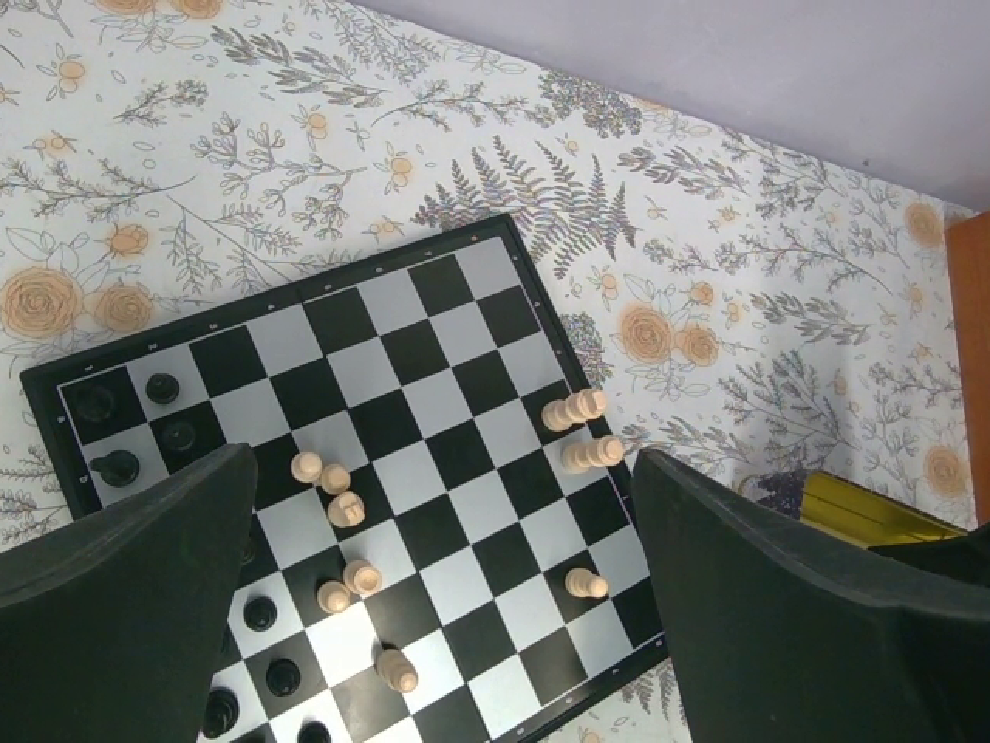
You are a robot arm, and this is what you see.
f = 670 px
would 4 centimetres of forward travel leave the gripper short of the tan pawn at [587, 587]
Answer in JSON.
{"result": true}
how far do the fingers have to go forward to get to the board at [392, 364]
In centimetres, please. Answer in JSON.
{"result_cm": 16.5}
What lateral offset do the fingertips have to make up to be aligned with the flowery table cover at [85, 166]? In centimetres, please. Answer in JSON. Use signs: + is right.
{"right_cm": -20.4}
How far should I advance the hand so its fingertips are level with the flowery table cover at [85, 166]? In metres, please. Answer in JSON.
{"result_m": 0.244}
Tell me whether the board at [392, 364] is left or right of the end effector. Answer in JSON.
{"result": "left"}
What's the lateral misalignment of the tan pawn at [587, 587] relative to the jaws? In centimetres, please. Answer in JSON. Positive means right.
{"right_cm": 7.4}
